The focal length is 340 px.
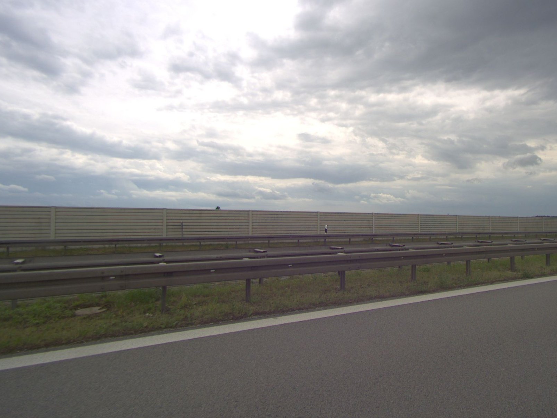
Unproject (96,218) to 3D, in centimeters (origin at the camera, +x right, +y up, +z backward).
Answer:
(-913, -46, -1801)

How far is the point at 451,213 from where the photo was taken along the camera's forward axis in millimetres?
29970

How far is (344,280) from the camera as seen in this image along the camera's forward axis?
6961 mm

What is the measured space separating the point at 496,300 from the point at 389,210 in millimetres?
21652

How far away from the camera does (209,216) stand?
20383 mm

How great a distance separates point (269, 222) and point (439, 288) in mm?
16008

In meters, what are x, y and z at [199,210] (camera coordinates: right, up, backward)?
(-4.50, -0.07, -20.18)

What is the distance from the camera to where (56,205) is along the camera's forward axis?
56.9 feet

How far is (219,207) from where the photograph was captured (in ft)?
67.8

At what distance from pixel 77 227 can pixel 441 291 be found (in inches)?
680

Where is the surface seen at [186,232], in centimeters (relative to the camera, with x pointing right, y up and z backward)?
(-518, -127, -1984)

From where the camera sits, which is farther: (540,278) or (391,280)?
(540,278)

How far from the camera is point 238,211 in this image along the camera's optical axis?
69.5ft

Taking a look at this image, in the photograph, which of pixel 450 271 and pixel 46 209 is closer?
pixel 450 271

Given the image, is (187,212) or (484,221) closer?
(187,212)

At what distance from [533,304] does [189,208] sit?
1732 cm

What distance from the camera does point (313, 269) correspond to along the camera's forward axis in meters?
6.03

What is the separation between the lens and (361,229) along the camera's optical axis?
999 inches

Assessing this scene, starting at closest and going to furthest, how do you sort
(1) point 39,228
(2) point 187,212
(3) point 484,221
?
(1) point 39,228, (2) point 187,212, (3) point 484,221

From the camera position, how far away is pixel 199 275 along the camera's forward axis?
511 cm

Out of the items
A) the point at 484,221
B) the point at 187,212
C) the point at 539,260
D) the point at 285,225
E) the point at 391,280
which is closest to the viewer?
the point at 391,280

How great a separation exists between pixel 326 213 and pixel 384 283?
1703cm

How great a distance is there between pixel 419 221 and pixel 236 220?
16042mm
